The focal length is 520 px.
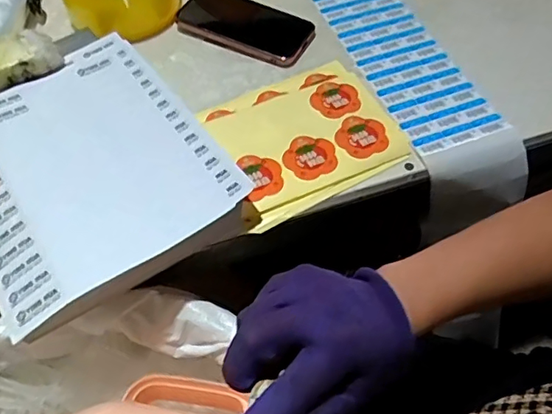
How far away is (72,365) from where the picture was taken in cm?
52.5

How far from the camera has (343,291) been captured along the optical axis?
1.137ft

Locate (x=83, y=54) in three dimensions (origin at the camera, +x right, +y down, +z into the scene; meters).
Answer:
(-0.212, -0.169, 0.584)

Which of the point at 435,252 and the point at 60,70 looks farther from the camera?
the point at 60,70

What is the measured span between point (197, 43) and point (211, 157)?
0.213 metres

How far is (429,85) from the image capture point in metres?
0.583

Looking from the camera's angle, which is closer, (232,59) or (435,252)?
(435,252)

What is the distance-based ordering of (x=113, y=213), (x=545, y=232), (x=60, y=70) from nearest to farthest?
(x=545, y=232) < (x=113, y=213) < (x=60, y=70)

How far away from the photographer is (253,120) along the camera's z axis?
0.547 meters

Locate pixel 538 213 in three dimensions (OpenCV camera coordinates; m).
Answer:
(0.205, 0.005, 0.398)

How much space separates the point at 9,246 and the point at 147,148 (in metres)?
0.144

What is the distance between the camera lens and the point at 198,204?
468mm

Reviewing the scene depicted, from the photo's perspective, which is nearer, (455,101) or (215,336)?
(215,336)

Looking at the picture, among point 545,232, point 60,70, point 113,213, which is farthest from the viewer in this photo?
point 60,70

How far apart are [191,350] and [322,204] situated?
0.184 meters

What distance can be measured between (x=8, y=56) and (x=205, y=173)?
24.5cm

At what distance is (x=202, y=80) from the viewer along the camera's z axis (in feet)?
1.970

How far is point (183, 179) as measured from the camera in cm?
48.5

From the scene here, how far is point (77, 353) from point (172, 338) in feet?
0.313

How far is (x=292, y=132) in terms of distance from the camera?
54.1 centimetres

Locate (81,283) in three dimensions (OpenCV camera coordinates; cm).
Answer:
(-15.2, 5.9, 42.6)

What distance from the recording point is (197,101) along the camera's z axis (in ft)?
1.919

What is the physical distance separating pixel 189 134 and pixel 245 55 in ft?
0.539
